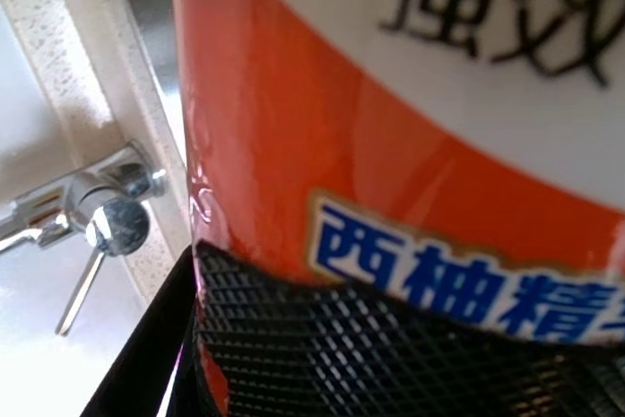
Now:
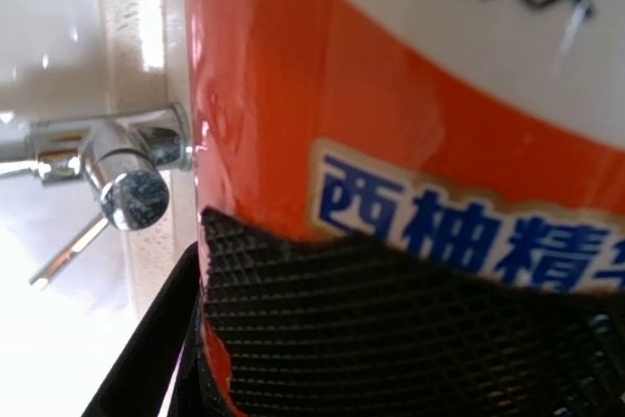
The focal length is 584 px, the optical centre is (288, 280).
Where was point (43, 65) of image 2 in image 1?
[12, 150]
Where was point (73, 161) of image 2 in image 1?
[59, 218]
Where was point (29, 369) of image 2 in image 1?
out of view
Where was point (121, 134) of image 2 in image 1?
[92, 180]
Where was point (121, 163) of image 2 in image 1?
[97, 199]
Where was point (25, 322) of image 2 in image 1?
[74, 386]
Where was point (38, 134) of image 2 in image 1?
[21, 204]
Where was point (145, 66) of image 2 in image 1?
[96, 120]
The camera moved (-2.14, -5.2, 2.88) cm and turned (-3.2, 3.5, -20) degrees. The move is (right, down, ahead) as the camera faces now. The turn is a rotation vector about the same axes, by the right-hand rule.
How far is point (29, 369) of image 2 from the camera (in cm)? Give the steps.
Match in image 1: out of view, so can't triangulate
Estimated depth ≈ 59.4 cm
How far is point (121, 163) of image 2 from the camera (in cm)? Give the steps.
Match in image 1: (97, 199)
Lens distortion: small
Without the rotation = (97, 199) rotated by (3.2, -3.5, 20) degrees = (101, 95)
Disparity in y = 95 - 163 = -68 px
Pixels from centre = 95 - 280 = -185 px
Depth = (focal length * move down - pixels from centre * move ahead) / disparity = (584 * (-5.2) - (-185) * 2.88) / (-68) = (-3036.8 - (-532.8)) / (-68) = -2504 / (-68) = 36.8 cm
